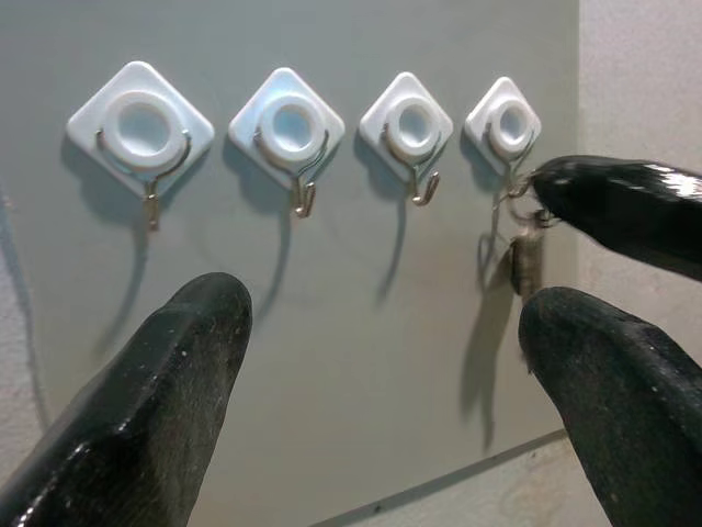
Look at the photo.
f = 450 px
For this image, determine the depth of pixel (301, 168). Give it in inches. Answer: Estimated at 7.6 in.
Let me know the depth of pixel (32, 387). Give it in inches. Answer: I'd say 6.6 in.
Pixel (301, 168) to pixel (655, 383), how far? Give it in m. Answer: Estimated: 0.157 m.
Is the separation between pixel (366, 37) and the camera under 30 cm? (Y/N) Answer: Y.
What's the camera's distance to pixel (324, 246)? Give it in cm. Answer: 20.8 cm from the camera.
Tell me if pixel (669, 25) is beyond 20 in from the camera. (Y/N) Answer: N.
